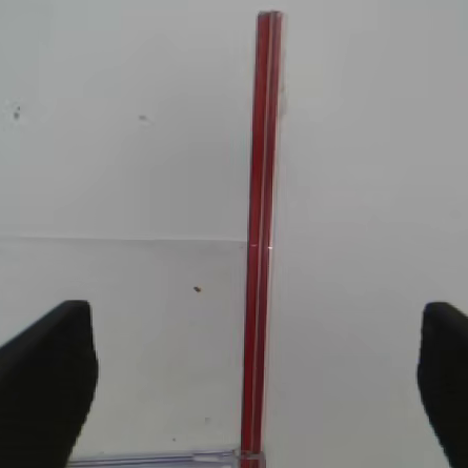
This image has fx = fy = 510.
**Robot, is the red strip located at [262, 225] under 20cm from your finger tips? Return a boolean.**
True

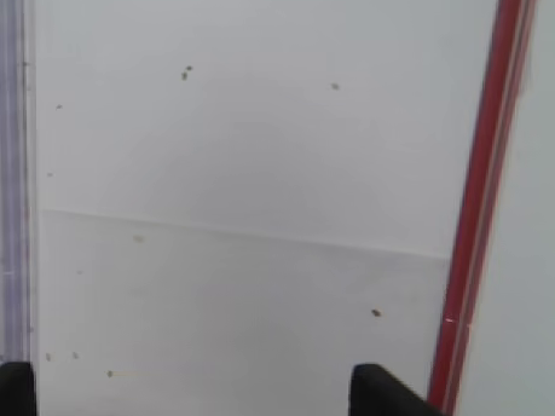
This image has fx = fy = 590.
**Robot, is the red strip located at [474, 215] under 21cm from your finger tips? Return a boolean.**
True

